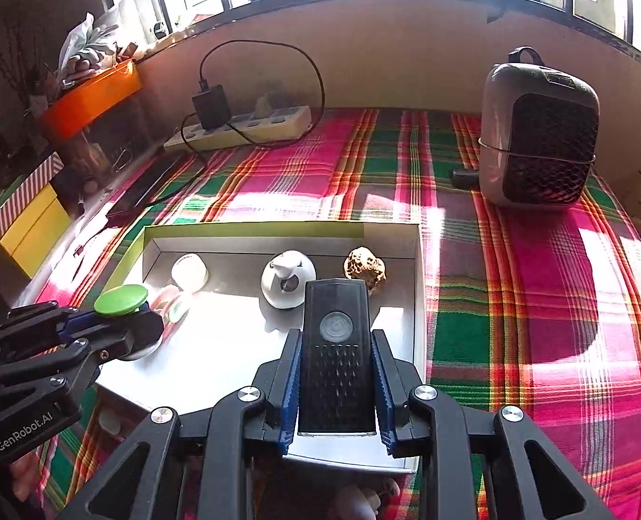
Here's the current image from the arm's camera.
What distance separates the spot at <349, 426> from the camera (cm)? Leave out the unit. 9
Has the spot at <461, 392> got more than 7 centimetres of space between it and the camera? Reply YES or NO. YES
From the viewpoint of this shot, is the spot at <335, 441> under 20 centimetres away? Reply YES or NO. YES
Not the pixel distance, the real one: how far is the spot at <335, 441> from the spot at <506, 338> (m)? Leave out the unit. 0.12
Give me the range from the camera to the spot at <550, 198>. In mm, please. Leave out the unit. 194
